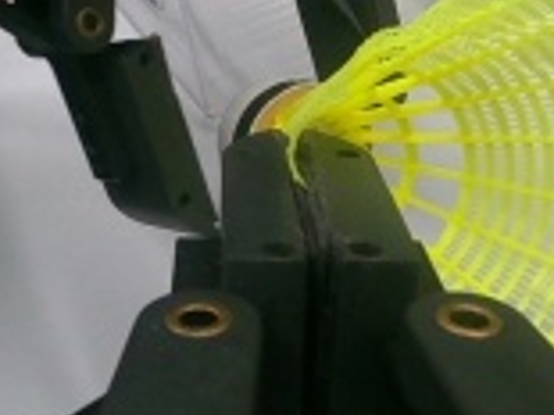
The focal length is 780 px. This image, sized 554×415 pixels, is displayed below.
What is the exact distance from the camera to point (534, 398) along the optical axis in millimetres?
63

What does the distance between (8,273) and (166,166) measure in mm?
131

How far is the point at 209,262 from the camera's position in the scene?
93 mm

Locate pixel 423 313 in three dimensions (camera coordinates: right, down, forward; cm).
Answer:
(1.4, 1.0, 7.5)

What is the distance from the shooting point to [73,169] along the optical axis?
284mm

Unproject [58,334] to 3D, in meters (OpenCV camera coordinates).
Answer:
(-0.064, 0.037, 0.225)

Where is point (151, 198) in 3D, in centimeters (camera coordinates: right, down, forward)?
(-2.3, -0.2, 14.1)

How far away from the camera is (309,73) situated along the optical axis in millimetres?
296

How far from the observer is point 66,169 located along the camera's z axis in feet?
0.94

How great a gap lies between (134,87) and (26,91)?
0.717ft

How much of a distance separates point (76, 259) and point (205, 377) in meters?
0.19

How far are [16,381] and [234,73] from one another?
13.7 centimetres

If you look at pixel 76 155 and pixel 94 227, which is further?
pixel 76 155

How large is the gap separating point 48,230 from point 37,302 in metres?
0.03

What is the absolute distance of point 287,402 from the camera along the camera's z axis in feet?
0.27

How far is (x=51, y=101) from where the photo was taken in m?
0.32

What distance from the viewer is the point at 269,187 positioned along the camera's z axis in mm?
97

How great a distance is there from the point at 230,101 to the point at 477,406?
0.802 feet

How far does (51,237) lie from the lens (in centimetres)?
25.8
